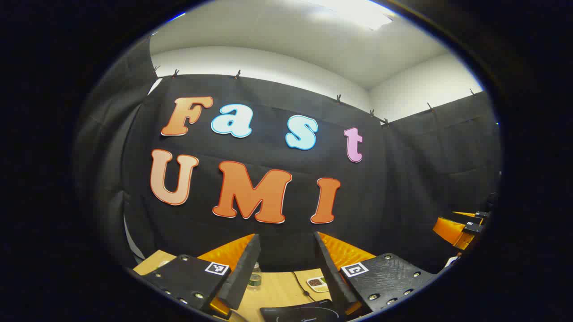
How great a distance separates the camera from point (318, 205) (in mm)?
619

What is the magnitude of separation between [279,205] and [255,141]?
12.97 inches

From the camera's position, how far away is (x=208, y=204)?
50.6 centimetres

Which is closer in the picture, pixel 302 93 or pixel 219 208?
pixel 219 208

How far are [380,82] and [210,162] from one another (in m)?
2.459

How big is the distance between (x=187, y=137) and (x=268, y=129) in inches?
15.29

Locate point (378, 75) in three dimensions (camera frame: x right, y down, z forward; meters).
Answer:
(1.399, -1.512, 1.423)

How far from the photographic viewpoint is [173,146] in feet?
1.651

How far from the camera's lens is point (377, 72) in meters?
1.390

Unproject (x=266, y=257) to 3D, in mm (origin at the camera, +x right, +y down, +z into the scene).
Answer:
(-97, 532, 563)

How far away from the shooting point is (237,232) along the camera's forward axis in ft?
1.679

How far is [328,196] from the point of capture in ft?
2.104

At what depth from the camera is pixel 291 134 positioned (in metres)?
0.664

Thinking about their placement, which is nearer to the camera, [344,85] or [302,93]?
[302,93]

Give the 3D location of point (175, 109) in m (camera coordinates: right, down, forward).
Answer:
(-0.580, -0.320, 0.531)

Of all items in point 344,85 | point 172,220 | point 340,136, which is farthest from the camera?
point 344,85

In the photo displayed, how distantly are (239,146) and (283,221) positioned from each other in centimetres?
41.4

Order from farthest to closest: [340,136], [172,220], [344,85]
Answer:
[344,85] → [340,136] → [172,220]

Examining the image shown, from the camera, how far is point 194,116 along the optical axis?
55.5 centimetres

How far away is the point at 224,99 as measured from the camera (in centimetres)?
62.9

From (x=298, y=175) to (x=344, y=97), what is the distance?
1488mm

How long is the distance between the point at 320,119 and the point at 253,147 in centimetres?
40.9

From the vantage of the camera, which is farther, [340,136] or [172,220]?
[340,136]
